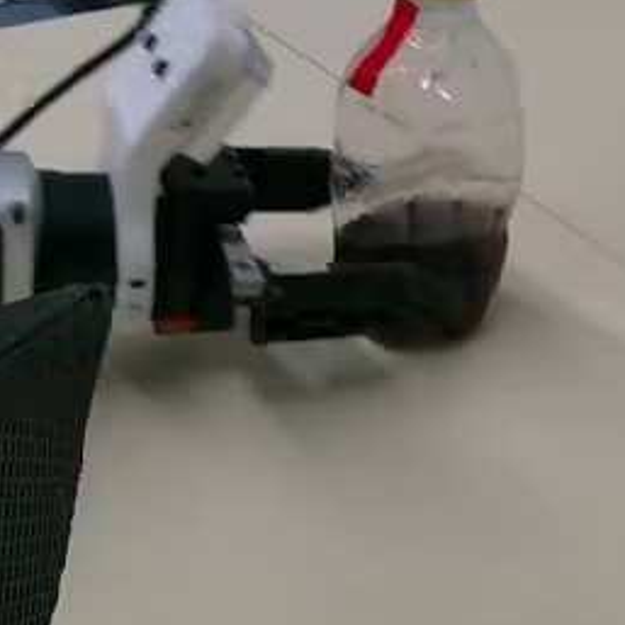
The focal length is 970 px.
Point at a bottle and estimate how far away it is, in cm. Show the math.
Pixel: (429, 115)
Endpoints: (336, 144), (521, 144)
Span in pixels = 521 - 336 = 185 px
Real span ≈ 6.5 cm
Depth = focal length * real span / span in pixels = 970 * 6.5 / 185 = 34.1 cm
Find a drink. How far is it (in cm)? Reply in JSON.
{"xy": [455, 241], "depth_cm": 34.7}
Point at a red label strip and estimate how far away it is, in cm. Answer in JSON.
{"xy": [402, 18], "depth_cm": 32.8}
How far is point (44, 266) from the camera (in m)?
0.297
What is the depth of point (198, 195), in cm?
29.8
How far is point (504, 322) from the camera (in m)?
0.388
